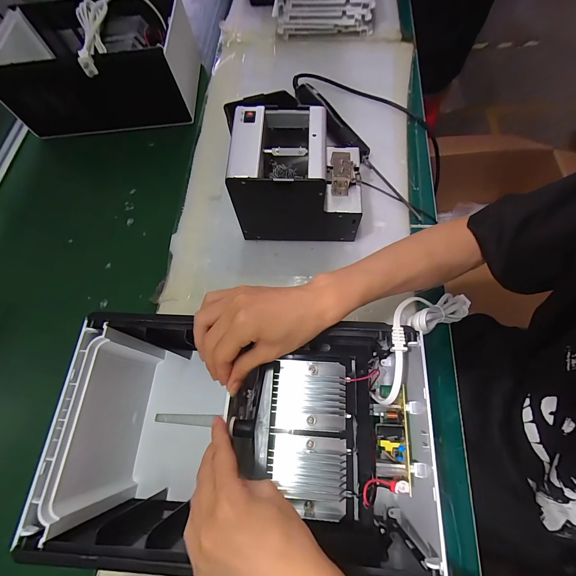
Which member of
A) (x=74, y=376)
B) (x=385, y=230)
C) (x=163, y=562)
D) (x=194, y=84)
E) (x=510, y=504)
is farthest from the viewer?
(x=194, y=84)

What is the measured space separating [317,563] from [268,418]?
4.39 inches

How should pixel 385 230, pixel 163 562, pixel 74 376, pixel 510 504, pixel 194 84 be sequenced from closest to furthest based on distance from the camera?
pixel 163 562 → pixel 74 376 → pixel 510 504 → pixel 385 230 → pixel 194 84

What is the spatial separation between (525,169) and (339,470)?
3.814 feet

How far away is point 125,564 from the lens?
0.225 metres

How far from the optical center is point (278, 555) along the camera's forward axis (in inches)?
7.36

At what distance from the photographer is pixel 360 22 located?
641 mm

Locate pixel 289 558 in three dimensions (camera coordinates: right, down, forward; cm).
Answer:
(0.1, 17.9, 18.8)

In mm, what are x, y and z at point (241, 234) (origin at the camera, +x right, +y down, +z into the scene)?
(-77, -88, 486)

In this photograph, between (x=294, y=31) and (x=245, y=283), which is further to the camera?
(x=294, y=31)

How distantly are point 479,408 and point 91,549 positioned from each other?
0.456 metres

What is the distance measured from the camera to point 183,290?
1.523 ft

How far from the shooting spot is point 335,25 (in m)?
0.658

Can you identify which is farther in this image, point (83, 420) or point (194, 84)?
point (194, 84)

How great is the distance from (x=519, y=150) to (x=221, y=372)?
1.143 m

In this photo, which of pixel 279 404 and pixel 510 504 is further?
pixel 510 504

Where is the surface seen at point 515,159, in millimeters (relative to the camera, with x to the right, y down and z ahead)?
(735, -414, 938)

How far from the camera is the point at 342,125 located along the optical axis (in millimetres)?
538

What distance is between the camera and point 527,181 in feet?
3.280

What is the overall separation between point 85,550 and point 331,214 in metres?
0.428

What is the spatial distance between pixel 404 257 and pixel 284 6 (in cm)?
67.1

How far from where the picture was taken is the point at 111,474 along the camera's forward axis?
33.1 centimetres

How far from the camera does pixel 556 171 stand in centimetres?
96.6
